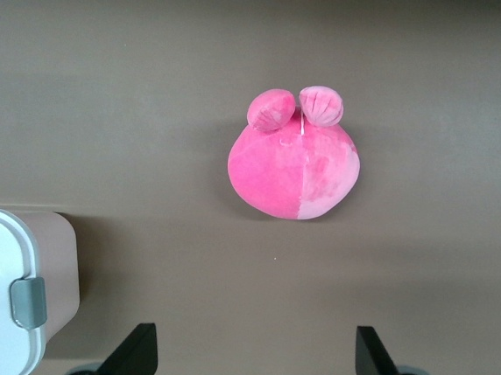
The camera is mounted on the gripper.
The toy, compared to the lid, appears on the right side in the image.
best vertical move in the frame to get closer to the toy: up
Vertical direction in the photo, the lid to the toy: up.
